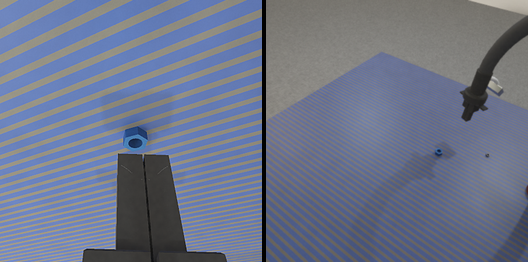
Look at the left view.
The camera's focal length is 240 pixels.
- Euclidean distance to the nut at (134,143) from fingertips (cm): 16.3
